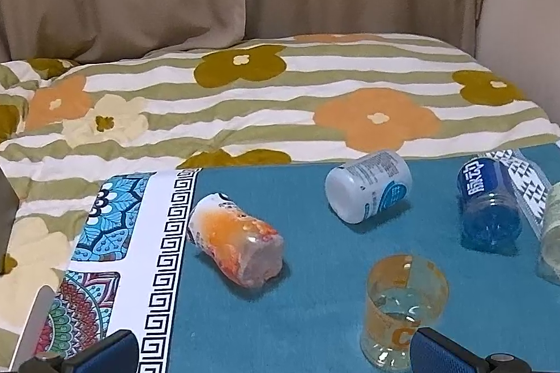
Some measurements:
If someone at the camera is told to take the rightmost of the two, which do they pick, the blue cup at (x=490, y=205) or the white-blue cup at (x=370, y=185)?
the blue cup
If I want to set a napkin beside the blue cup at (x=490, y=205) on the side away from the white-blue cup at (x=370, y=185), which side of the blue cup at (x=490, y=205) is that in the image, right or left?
right
